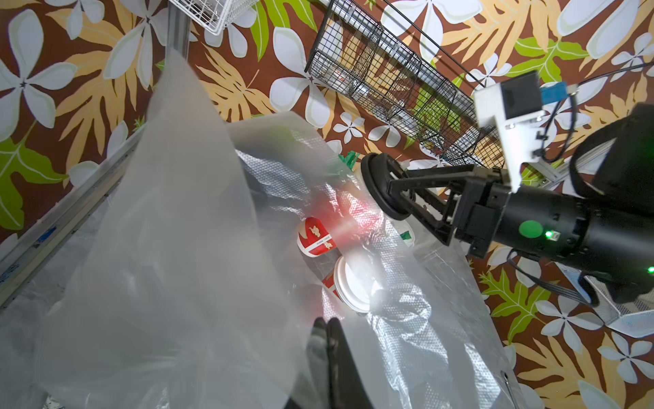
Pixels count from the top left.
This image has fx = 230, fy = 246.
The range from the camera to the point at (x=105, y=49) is 370 mm.
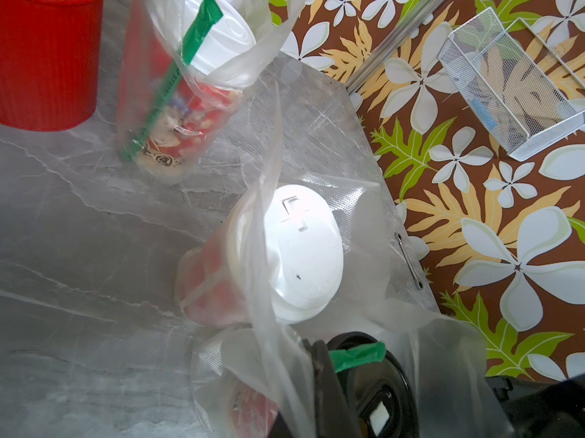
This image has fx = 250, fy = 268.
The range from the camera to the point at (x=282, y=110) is 528 mm.
